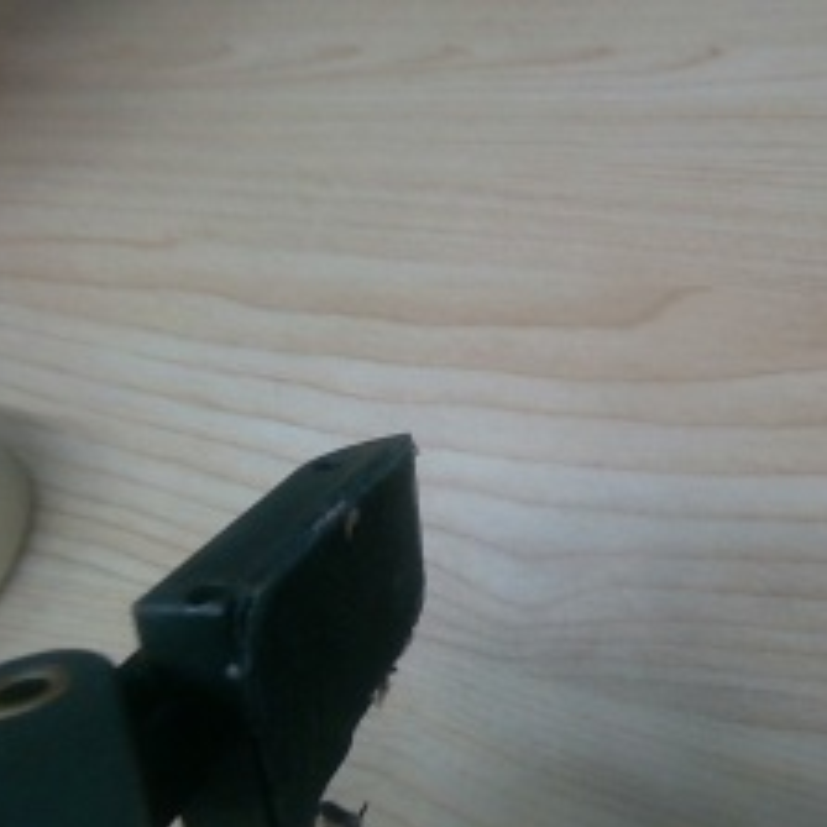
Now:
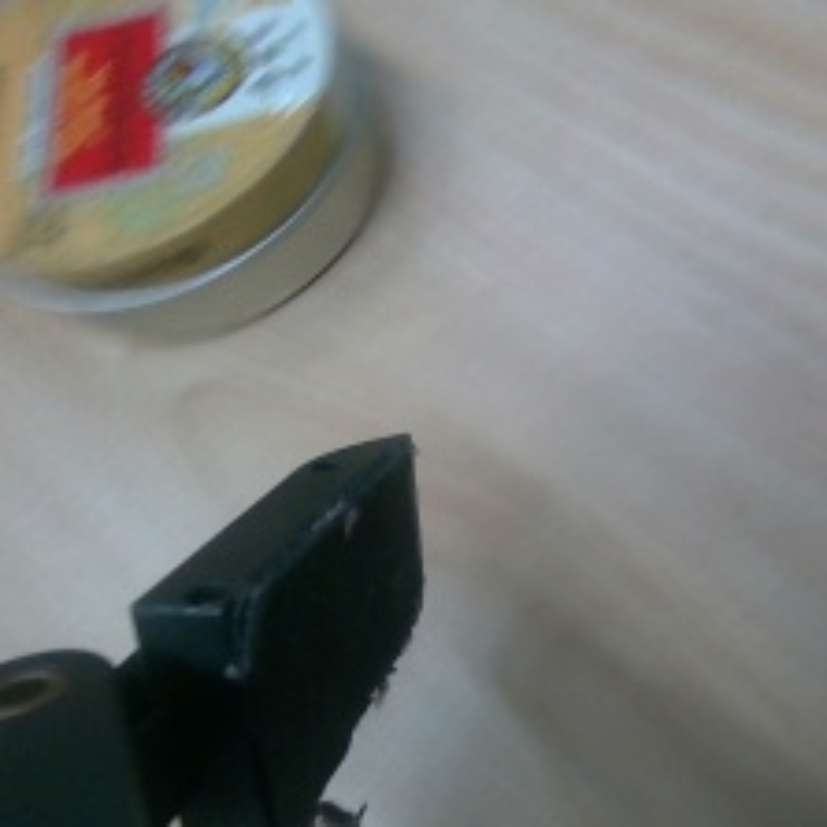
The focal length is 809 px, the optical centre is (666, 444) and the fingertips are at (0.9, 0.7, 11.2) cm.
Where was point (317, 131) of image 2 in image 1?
out of view
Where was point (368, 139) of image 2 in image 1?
[11, 483]
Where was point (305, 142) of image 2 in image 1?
out of view
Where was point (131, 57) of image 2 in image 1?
out of view
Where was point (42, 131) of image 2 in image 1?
out of view
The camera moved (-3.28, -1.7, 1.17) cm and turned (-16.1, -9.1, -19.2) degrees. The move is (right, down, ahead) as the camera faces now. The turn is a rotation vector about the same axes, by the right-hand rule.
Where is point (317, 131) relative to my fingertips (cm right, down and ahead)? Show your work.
Match in image 1: out of view, so can't triangulate
Depth: about 12.7 cm
Right of the camera = (x - centre x) * depth / focal length = (317 - 666) * 12.7 / 809 = -5.5 cm
Down from the camera = (y - centre y) * depth / focal length = (131 - 444) * 12.7 / 809 = -4.9 cm
From the fingertips = (right, down, depth) - fingertips = (-5.5, -4.9, 12.7) - (0.9, 0.7, 11.2) = (-6.4, -5.6, 1.5) cm
Would the fingertips close on that exact spot? no
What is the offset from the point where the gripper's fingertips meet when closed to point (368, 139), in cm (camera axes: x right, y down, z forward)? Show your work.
Match in image 1: (11, 483)
Lens distortion: small
Corrected for the turn = (11, 483) rotated by (16.1, 9.1, 19.2) degrees = (227, 74)
Disparity in x = 227 - 368 = -141 px
Pixels from centre = 227 - 666 = -439 px
Depth = (focal length * move right - pixels from centre * move ahead) / disparity = (809 * (-3.28) - (-439) * 1.17) / (-141) = (-2653.52 - (-513.63)) / (-141) = -2139.89 / (-141) = 15.2 cm
Right of the camera = (x - centre x) * depth / focal length = (368 - 666) * 15.2 / 809 = -5.6 cm
Down from the camera = (y - centre y) * depth / focal length = (139 - 444) * 15.2 / 809 = -5.7 cm
From the fingertips = (right, down, depth) - fingertips = (-5.6, -5.7, 15.2) - (0.9, 0.7, 11.2) = (-6.5, -6.4, 4.0) cm
Would the fingertips close on that exact spot? no
